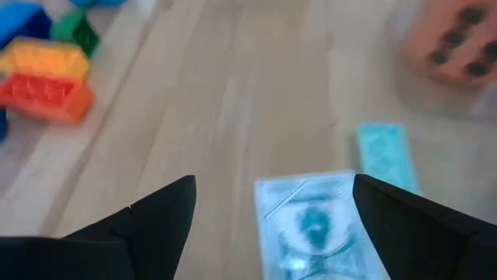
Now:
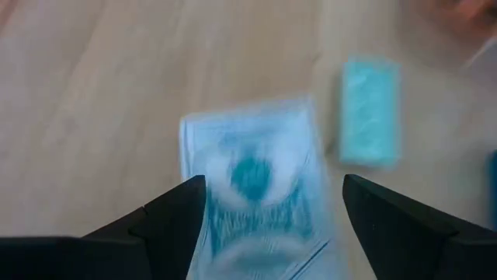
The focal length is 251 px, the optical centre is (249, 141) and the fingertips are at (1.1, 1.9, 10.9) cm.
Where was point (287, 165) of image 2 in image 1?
[342, 224]
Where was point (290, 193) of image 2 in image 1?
[345, 245]
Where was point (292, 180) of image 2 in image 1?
[346, 235]
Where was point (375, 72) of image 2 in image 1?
[384, 132]
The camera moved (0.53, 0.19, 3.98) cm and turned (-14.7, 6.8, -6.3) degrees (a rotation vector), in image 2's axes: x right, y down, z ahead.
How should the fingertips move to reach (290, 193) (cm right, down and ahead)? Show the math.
In image 1: (345, 245)
Lens distortion: too large to triangulate
Estimated depth ≈ 11.8 cm
Right of the camera = (x - centre x) * depth / focal length = (290 - 249) * 11.8 / 251 = 1.9 cm
Down from the camera = (y - centre y) * depth / focal length = (193 - 141) * 11.8 / 251 = 2.4 cm
From the fingertips = (right, down, depth) - fingertips = (1.9, 2.4, 11.8) - (1.1, 1.9, 10.9) = (0.8, 0.5, 0.9) cm
Would closing now pinch that exact spot? maybe
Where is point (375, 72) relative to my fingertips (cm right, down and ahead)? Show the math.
In image 1: (384, 132)
Lens distortion: small
Without the rotation = (384, 132) rotated by (14.7, -6.8, 6.3) degrees = (355, 81)
Disparity in x = 355 - 375 = -20 px
Pixels from centre = 355 - 249 = 106 px
Depth = (focal length * move right - pixels from centre * move ahead) / disparity = (251 * 0.53 - 106 * 3.98) / (-20) = (133.03 - 421.88) / (-20) = -288.85 / (-20) = 14.4 cm
Right of the camera = (x - centre x) * depth / focal length = (375 - 249) * 14.4 / 251 = 7.2 cm
Down from the camera = (y - centre y) * depth / focal length = (72 - 141) * 14.4 / 251 = -4.0 cm
From the fingertips = (right, down, depth) - fingertips = (7.2, -4.0, 14.4) - (1.1, 1.9, 10.9) = (6.1, -5.9, 3.5) cm
Would closing now pinch that exact spot? no
